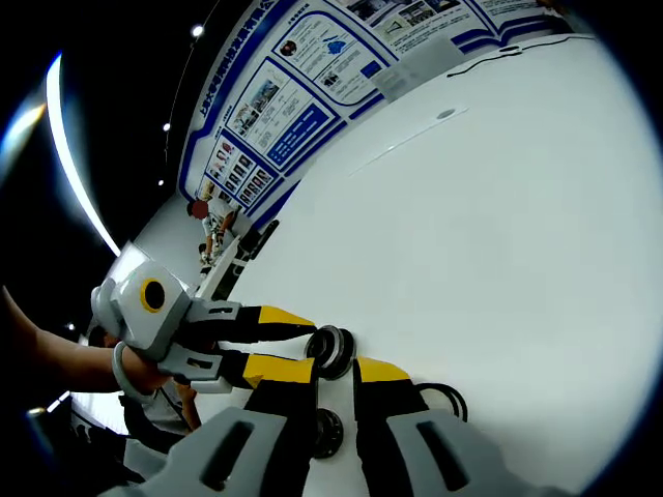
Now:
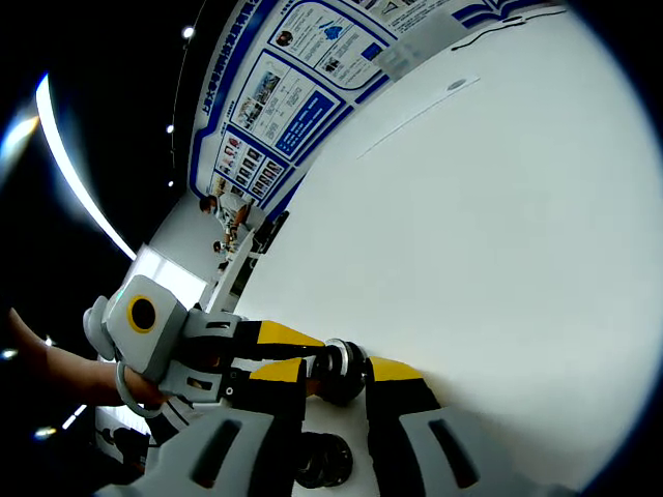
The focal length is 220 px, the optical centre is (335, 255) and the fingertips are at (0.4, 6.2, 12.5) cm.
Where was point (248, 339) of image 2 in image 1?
[248, 322]
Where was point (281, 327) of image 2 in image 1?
[279, 311]
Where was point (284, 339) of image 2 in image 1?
[281, 319]
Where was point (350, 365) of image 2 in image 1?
[341, 349]
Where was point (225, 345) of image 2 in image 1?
[227, 328]
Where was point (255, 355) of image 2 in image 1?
[254, 338]
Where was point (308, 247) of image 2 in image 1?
[300, 253]
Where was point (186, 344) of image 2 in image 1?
[188, 328]
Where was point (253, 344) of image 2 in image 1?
[253, 326]
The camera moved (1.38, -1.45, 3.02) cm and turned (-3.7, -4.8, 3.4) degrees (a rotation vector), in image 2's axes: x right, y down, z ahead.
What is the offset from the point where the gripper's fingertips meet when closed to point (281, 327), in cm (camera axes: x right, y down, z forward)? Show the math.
Same point in image 1: (279, 311)
Lens distortion: too large to triangulate
Depth by eye ~ 14.3 cm
Right of the camera ~ -3.8 cm
Down from the camera ~ 5.0 cm
From the fingertips = (right, down, depth) - fingertips = (-3.8, 5.0, 14.3) - (0.4, 6.2, 12.5) = (-4.2, -1.2, 1.8) cm
Between the fingers? no
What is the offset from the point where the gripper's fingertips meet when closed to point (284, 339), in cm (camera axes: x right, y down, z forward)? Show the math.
Same point in image 1: (281, 319)
Lens distortion: small
Without the rotation = (281, 319) rotated by (3.7, 4.8, -3.4) degrees = (304, 305)
Parallax in y = 305 - 339 = -34 px
Pixels from centre = 305 - 255 = 50 px
Depth = (focal length * move down - pixels from centre * move ahead) / parallax = (220 * (-1.45) - 50 * 3.02) / (-34) = (-319 - 151) / (-34) = -470 / (-34) = 13.8 cm
Right of the camera ~ -3.5 cm
Down from the camera ~ 5.6 cm
From the fingertips = (right, down, depth) - fingertips = (-3.5, 5.6, 13.8) - (0.4, 6.2, 12.5) = (-3.9, -0.6, 1.3) cm
Between the fingers? maybe
